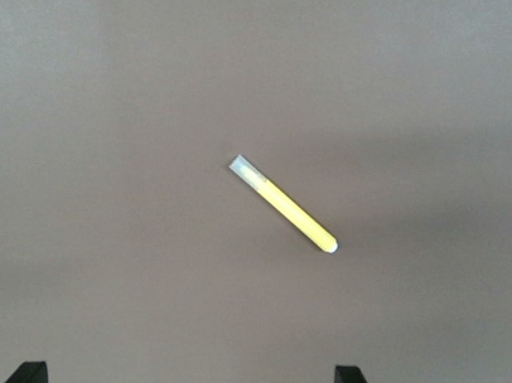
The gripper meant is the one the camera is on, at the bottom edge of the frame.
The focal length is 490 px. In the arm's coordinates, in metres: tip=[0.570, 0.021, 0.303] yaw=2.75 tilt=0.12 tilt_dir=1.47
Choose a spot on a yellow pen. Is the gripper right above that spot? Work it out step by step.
Yellow pen: at (284, 207)
Spot straight below the gripper: (200, 187)
Gap right in the image ≈ 0.078 m
Gap up in the image ≈ -0.019 m
Image right, in the arm's axes = (cos(yaw), sin(yaw)) = (cos(2.75), sin(2.75)) = (-0.924, 0.382)
Image up, in the arm's axes = (-sin(yaw), cos(yaw)) = (-0.382, -0.924)
Move = gap right × image right + gap up × image up = 0.078 × (-0.924, 0.382) + (-0.019) × (-0.382, -0.924) = (-0.065, 0.047) m
Target = tip + move = (0.570, 0.021) + (-0.065, 0.047) = (0.505, 0.068) m
Length of the move = √((-0.065)² + 0.047²) = 0.080 m
Lined up (within 0.02 m)? 0.080 ≥ 0.02, so no
